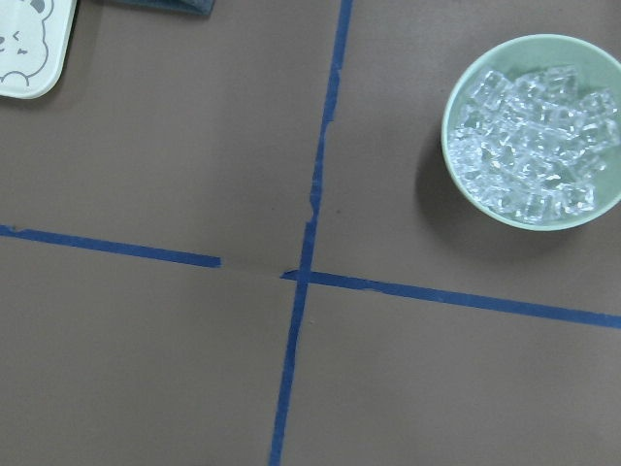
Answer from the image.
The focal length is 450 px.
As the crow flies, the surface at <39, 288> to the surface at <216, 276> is 16 cm.
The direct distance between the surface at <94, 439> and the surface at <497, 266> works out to 37 cm.
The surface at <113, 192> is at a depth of 40 cm.
